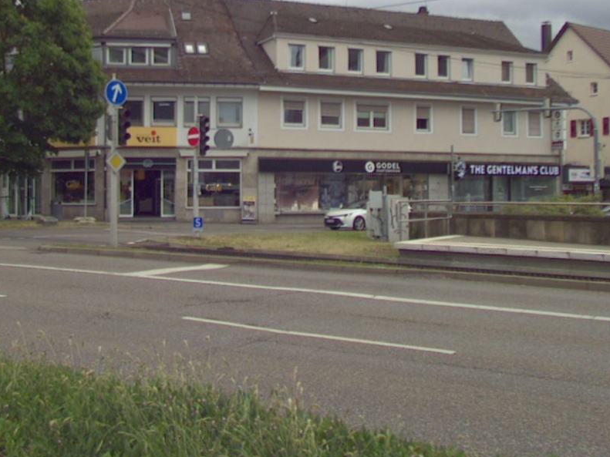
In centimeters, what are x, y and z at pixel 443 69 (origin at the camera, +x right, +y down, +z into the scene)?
(773, -879, 4471)

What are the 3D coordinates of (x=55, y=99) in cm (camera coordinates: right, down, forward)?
(-951, -476, 2814)

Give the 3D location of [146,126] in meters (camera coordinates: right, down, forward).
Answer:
(-7.83, -4.88, 37.10)

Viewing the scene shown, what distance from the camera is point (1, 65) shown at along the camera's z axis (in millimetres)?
32682

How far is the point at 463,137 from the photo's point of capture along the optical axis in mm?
44513

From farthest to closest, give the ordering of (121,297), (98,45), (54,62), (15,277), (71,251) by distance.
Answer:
(98,45), (54,62), (71,251), (15,277), (121,297)

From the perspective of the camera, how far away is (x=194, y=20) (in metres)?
41.3

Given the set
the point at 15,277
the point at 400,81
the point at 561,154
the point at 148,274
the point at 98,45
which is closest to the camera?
the point at 15,277

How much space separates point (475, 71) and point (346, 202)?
10677 millimetres

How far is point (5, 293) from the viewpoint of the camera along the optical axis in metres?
11.2

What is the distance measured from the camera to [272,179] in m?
38.9

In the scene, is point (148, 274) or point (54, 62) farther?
point (54, 62)

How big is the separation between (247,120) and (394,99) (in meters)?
8.19

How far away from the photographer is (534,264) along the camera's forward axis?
16388 mm

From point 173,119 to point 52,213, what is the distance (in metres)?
13.7

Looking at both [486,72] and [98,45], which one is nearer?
[98,45]

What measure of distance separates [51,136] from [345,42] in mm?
18501

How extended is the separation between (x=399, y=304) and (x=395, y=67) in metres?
33.2

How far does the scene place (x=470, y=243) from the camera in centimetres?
2004

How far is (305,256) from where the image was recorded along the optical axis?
19.9 m

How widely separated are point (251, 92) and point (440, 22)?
1757cm

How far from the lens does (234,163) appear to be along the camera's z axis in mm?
38070

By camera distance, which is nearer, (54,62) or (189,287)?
(189,287)
